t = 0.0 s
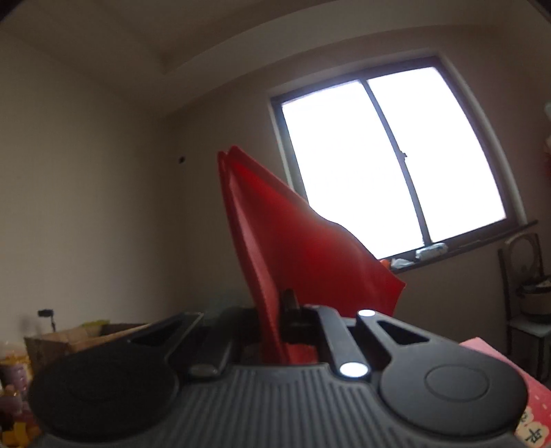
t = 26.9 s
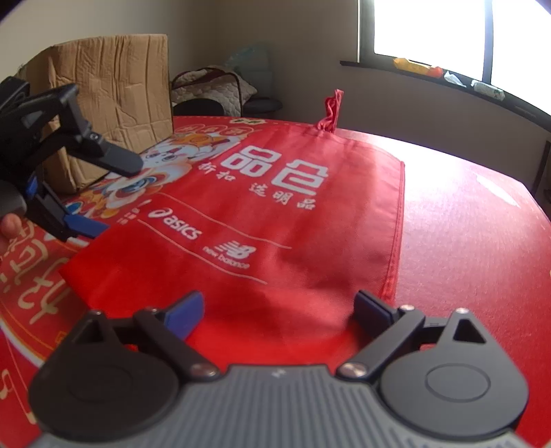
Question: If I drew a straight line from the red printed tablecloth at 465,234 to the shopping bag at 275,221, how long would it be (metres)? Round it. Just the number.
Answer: 0.2

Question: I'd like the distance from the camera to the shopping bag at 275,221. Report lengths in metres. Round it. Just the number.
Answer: 0.2

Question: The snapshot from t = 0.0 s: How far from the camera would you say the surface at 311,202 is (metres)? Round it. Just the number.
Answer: 1.5

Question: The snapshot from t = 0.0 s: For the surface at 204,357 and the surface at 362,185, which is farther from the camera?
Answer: surface at 362,185

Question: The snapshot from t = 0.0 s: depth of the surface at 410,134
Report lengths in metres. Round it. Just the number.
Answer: 1.4

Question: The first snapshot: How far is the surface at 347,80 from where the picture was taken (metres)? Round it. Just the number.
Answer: 1.5

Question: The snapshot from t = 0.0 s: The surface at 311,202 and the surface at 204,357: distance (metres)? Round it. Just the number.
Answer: 1.5

